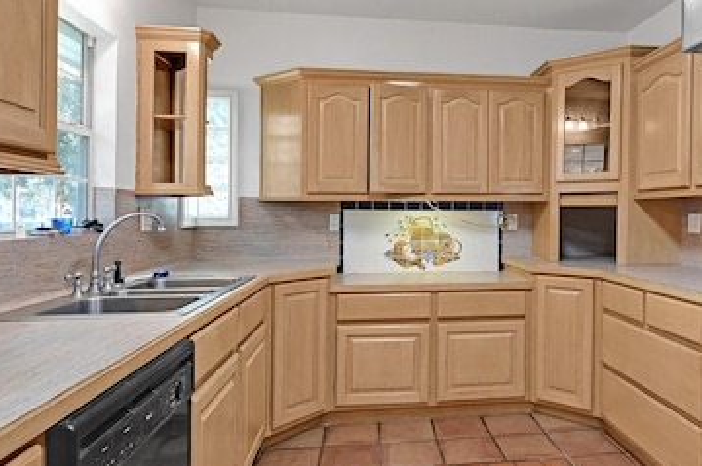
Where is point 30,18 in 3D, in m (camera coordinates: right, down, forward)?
(-0.73, -0.50, 1.49)

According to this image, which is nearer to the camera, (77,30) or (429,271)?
(77,30)

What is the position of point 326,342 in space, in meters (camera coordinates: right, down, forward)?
(-0.11, 0.60, 3.10)

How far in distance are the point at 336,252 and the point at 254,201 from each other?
62 cm

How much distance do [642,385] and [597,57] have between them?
1.91 metres

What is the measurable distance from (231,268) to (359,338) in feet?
2.62

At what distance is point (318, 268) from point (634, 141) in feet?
6.39

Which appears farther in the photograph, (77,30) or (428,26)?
(428,26)

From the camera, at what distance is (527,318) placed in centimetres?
313

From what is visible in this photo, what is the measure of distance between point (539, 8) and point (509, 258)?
5.33ft

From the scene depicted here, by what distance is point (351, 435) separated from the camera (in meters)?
3.00

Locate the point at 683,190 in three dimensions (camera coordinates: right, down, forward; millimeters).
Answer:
(1672, -219, 2565)

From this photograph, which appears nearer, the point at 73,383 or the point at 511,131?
the point at 73,383

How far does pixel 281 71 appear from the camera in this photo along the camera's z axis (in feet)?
12.2

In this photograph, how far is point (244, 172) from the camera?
3812mm

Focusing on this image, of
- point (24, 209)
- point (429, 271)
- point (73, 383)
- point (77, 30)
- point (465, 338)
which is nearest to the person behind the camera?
point (73, 383)

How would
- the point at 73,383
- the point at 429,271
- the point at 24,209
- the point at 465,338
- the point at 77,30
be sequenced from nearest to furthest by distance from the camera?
the point at 73,383
the point at 24,209
the point at 77,30
the point at 465,338
the point at 429,271

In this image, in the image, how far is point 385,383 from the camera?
312 centimetres

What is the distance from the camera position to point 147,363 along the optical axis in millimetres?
1369

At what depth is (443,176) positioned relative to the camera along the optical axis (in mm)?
3425

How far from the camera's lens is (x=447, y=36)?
12.6ft

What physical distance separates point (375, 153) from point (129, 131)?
1.31m

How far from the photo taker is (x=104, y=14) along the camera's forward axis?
2.65 metres
